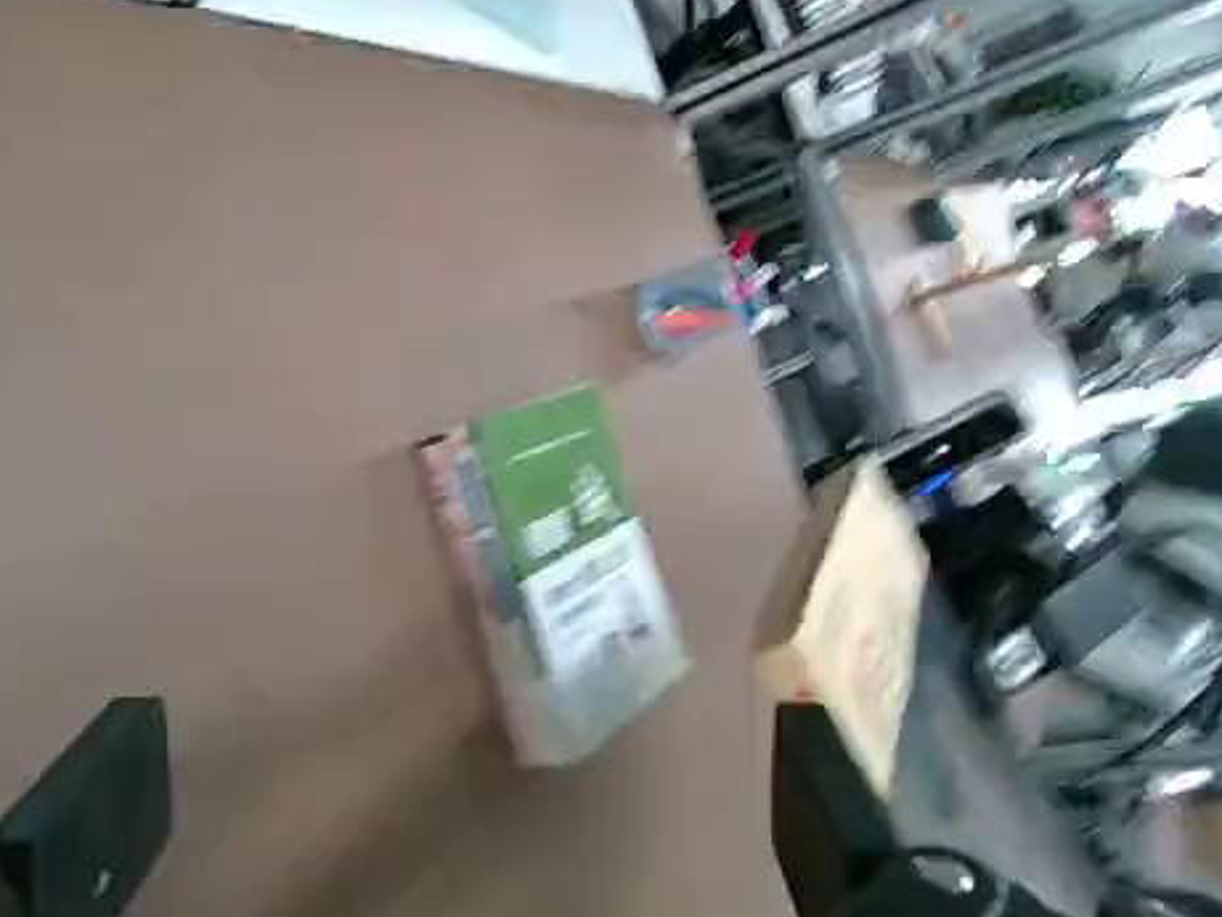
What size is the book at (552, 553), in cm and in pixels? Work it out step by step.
True size ≈ 24.0 cm
Opposite edges: (505, 408), (611, 736)
Size in the image = √((611 − 505)² + (736 − 408)²) = 345 px
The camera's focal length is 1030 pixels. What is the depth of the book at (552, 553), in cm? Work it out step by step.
Distance = focal length × true size / size in the image = 1030 × 24.0 / 345 = 71.7 cm
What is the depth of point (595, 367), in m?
0.939
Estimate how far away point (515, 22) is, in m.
1.002
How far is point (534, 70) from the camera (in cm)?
100.9
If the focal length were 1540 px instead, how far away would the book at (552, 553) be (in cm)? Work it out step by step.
Distance = focal length × true size / size in the image = 1540 × 24.0 / 345 = 107.1 cm
